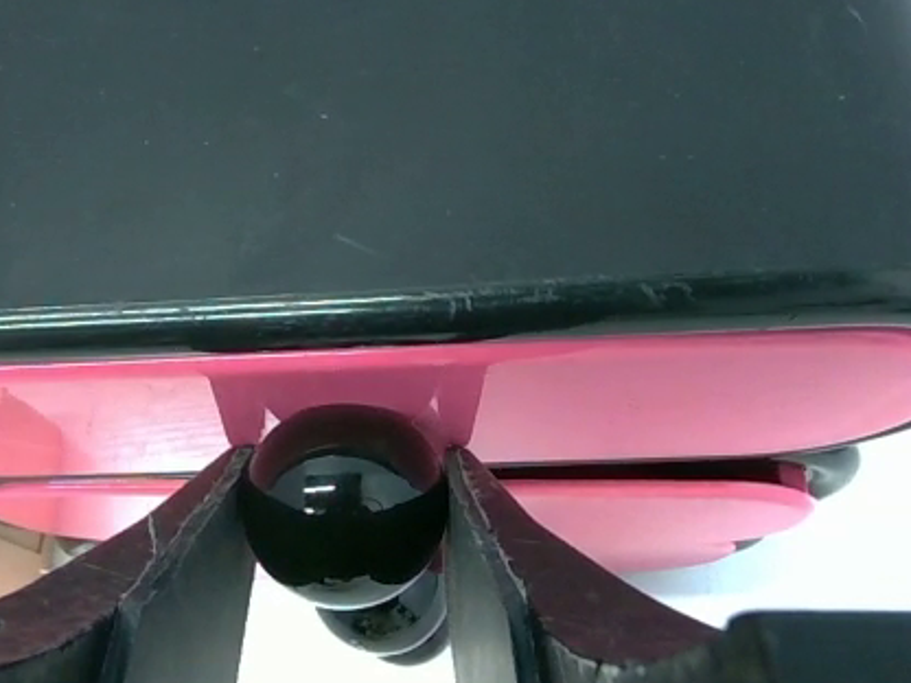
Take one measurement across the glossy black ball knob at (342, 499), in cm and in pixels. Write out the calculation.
True size: about 3.1 cm
Opposite edges: (342, 406), (342, 609)
Size in the image = 609 - 406 = 203 px
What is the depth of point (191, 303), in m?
0.109
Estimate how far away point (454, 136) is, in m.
0.115
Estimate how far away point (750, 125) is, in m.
0.112
